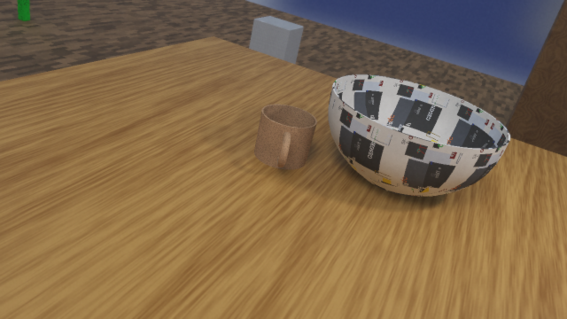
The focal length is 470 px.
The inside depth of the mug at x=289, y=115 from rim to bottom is 61 millimetres.
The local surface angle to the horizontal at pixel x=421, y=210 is 0°.
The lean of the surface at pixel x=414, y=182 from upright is 32°.
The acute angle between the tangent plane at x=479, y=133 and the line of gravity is 9°.
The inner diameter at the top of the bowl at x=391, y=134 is 236 millimetres.
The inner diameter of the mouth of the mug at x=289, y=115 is 72 millimetres.
